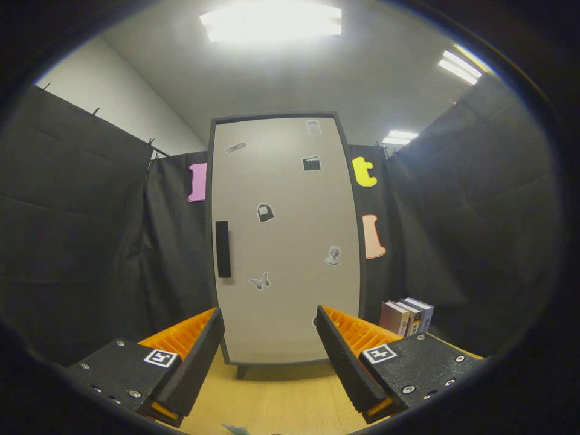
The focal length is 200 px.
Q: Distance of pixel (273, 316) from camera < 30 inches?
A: Yes.
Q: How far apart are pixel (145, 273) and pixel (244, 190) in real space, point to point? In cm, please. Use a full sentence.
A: Between pixel (145, 273) and pixel (244, 190), the distance is 108.1 centimetres.
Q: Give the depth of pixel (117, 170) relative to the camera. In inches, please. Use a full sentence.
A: The camera is separated from pixel (117, 170) by 37.1 inches.
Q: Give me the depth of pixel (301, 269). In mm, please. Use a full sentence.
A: From the lens, pixel (301, 269) is about 451 millimetres away.
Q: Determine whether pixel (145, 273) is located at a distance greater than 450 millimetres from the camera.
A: Yes.
